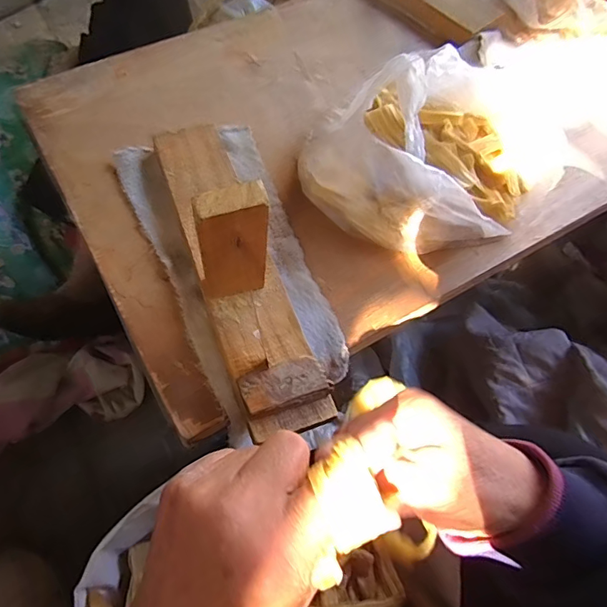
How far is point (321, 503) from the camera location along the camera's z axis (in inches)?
7.69

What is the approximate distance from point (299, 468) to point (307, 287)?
0.179 metres

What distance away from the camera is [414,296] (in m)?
0.387

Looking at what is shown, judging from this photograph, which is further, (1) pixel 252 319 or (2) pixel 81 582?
(2) pixel 81 582

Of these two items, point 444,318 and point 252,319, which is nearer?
point 252,319

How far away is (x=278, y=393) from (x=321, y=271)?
0.123 metres

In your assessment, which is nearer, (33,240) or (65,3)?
(33,240)

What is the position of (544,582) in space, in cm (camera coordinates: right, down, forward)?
(12.2, 14.5, 26.7)

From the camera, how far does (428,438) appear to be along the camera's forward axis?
9.48 inches

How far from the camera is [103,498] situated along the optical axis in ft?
2.322

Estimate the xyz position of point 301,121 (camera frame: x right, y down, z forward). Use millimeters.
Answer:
(-6, -182, 455)

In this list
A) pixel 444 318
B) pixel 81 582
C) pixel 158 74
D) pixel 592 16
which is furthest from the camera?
pixel 444 318

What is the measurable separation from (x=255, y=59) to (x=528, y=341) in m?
0.534

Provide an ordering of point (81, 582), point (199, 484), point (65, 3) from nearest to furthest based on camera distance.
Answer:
point (199, 484), point (81, 582), point (65, 3)

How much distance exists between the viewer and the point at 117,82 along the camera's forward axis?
17.56 inches

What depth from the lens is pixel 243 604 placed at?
0.177 m

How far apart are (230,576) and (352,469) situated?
6.4cm

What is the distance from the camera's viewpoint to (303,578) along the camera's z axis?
185mm

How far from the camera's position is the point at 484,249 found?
16.49 inches

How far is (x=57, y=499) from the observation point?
681 millimetres

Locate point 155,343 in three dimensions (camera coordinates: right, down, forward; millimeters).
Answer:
(-113, 29, 336)

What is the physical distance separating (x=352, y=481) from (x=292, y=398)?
10.4 centimetres

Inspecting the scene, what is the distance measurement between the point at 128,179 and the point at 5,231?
41.9 cm
